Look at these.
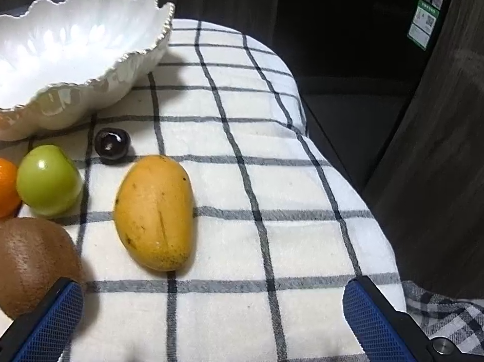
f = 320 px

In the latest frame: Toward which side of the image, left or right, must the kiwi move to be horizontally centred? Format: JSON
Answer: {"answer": "right"}
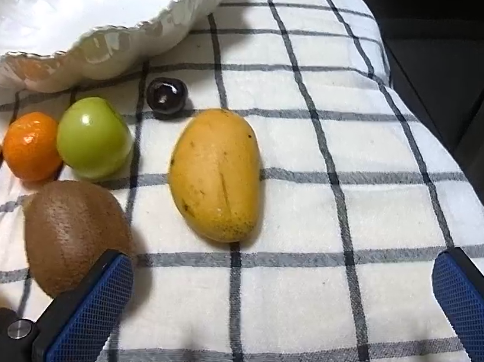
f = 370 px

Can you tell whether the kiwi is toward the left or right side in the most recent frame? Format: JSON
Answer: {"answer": "left"}
